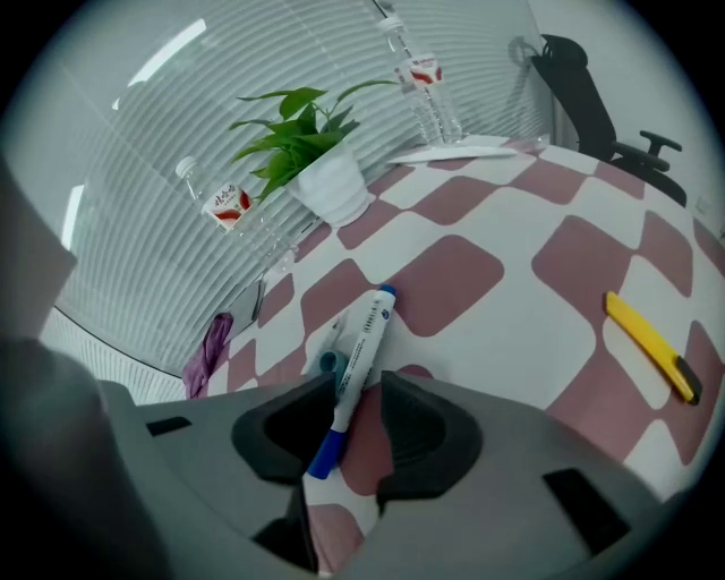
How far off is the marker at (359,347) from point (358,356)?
7 millimetres
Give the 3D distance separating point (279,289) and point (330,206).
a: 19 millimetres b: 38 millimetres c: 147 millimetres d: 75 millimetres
c: 147 millimetres
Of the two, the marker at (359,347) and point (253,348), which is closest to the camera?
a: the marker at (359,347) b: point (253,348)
a: the marker at (359,347)
